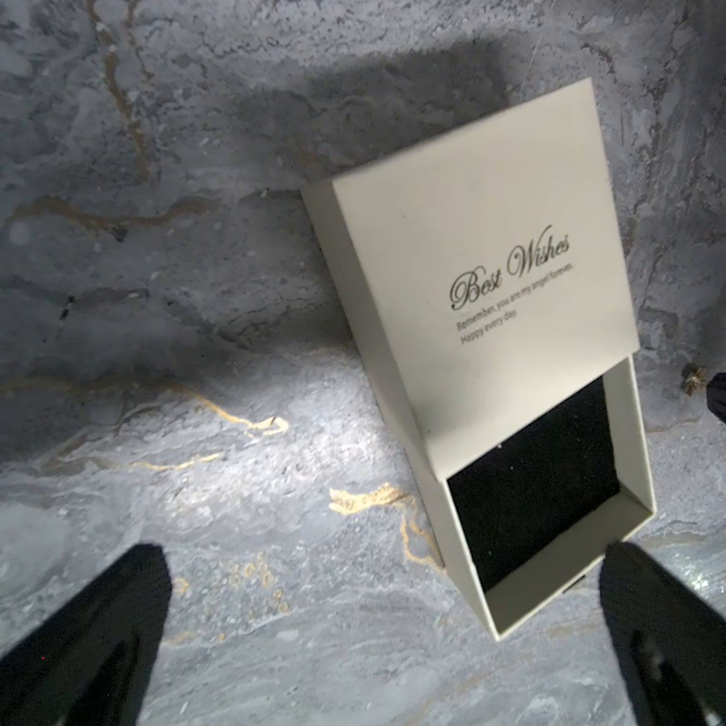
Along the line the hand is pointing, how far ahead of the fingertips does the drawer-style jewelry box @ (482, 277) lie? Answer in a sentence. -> The forward offset of the drawer-style jewelry box @ (482, 277) from the gripper's fingertips along the gripper's axis is 0.05 m.
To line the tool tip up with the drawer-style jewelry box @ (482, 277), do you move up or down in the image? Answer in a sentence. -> To be aimed dead at the drawer-style jewelry box @ (482, 277), I should move in my camera view up.
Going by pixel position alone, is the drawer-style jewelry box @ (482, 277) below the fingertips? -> No.
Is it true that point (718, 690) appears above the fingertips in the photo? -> No.
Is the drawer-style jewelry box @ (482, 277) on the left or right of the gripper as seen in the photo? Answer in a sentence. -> To reach the drawer-style jewelry box @ (482, 277), the hand has to go right.
